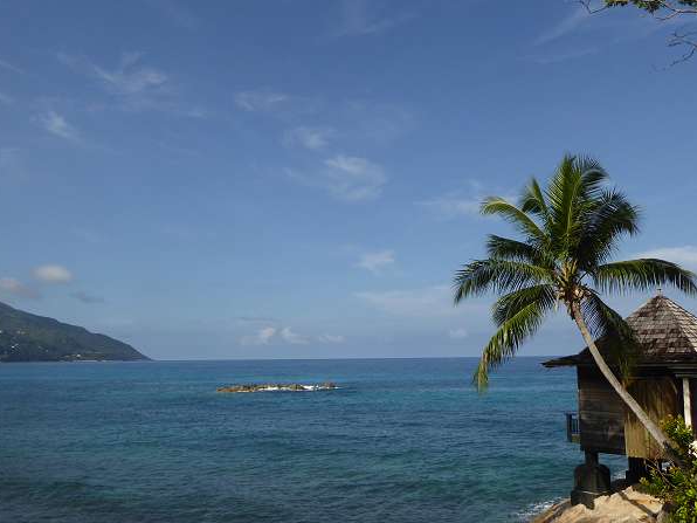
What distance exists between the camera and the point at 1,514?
80.3 ft

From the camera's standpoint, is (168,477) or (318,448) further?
(318,448)

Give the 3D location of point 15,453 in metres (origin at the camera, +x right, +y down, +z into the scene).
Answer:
(-22.85, 13.22, 38.89)

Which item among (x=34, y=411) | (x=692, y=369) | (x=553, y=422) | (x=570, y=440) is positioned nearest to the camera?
(x=692, y=369)

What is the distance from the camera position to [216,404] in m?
79.0

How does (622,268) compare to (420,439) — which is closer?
(622,268)

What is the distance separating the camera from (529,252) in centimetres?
1744

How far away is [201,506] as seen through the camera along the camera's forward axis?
2533 cm

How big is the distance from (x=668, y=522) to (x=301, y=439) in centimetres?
3467

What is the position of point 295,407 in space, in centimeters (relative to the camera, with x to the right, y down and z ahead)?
(-679, 1882, 7185)

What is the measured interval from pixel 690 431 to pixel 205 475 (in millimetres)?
25641

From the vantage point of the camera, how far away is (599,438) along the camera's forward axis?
1820 cm

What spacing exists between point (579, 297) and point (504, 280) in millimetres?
2246

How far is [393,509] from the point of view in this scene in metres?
24.3

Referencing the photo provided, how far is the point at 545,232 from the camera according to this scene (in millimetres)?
17178

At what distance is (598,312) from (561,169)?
449 centimetres

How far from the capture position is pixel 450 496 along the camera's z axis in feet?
86.3

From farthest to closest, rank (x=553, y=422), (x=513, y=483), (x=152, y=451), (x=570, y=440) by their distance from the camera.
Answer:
(x=553, y=422)
(x=152, y=451)
(x=513, y=483)
(x=570, y=440)

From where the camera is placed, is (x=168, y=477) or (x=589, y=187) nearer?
(x=589, y=187)

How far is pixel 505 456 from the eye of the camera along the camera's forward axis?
36225mm

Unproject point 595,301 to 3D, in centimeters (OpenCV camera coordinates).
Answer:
(748, 121, 1679)

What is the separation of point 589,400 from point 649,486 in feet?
17.1

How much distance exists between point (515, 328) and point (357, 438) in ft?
104
